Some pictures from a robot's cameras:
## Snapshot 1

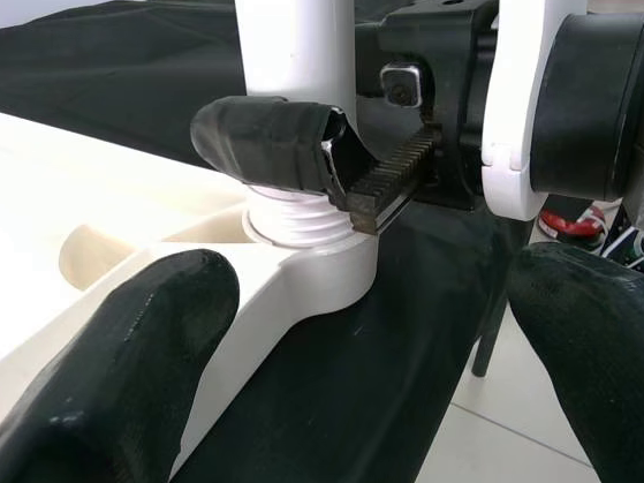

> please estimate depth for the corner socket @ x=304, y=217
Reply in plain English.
In camera coordinates, the corner socket @ x=304, y=217 has a depth of 17.9 centimetres.
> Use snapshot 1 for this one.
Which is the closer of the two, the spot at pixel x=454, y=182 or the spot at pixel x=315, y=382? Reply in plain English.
Of the spot at pixel x=454, y=182 and the spot at pixel x=315, y=382, the shallower in depth is the spot at pixel x=454, y=182.
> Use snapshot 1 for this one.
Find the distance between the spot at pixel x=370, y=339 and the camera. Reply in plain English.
The camera sees the spot at pixel x=370, y=339 at a depth of 19.4 centimetres.
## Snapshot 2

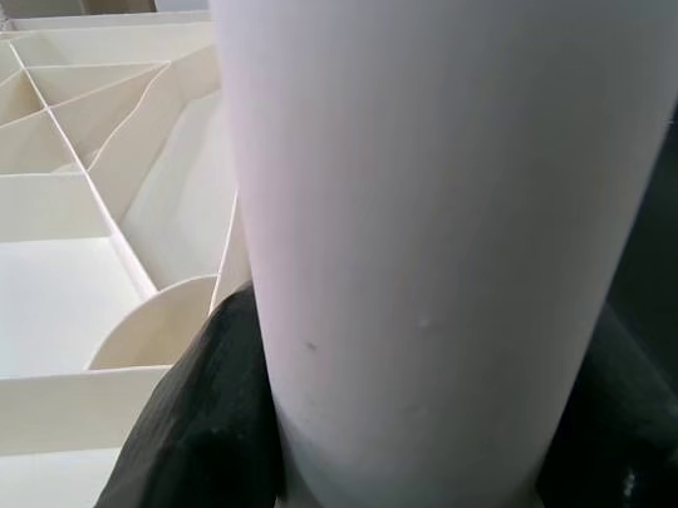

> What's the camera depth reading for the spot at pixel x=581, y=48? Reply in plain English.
In this image, the depth of the spot at pixel x=581, y=48 is roughly 4.2 centimetres.
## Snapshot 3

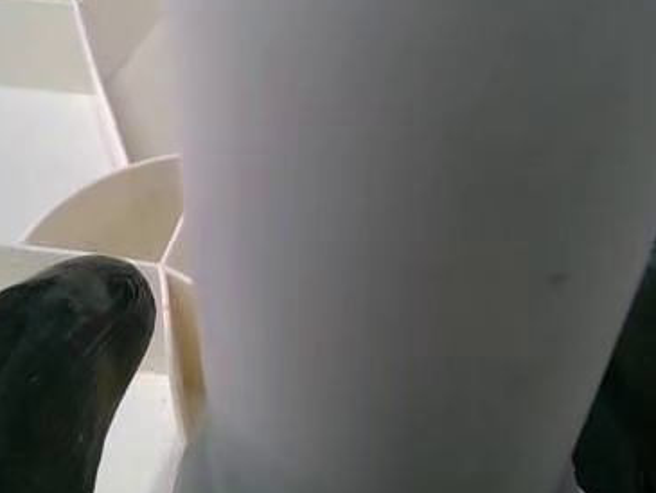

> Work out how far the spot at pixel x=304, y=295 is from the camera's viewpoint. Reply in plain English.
The range from the camera to the spot at pixel x=304, y=295 is 5.9 centimetres.
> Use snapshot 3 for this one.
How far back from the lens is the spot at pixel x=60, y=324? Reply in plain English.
Seen from the camera, the spot at pixel x=60, y=324 lies at a depth of 7.4 centimetres.
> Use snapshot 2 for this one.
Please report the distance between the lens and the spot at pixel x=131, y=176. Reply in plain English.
The distance from the camera to the spot at pixel x=131, y=176 is 26.8 centimetres.
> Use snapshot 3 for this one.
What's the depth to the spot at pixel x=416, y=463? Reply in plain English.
Relative to the camera, the spot at pixel x=416, y=463 sits at a depth of 6.5 centimetres.
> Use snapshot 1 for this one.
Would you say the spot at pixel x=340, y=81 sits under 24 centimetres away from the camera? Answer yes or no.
yes
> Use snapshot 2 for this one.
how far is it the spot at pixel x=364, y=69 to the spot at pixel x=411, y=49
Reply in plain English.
As the crow flies, the spot at pixel x=364, y=69 to the spot at pixel x=411, y=49 is 0.4 centimetres.
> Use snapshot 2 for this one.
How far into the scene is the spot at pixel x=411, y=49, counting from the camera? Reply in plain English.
The spot at pixel x=411, y=49 lies at roughly 4.3 centimetres from the camera.
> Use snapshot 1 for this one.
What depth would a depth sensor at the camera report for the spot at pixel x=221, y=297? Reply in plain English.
The estimated depth of the spot at pixel x=221, y=297 from the camera is 9.3 centimetres.
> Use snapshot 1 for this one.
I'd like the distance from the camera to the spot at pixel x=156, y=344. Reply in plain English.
Judging by eye, the spot at pixel x=156, y=344 is 6.9 centimetres from the camera.
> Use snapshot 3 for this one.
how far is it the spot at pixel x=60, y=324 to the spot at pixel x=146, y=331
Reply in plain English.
The vector from the spot at pixel x=60, y=324 to the spot at pixel x=146, y=331 has a length of 1.9 centimetres.
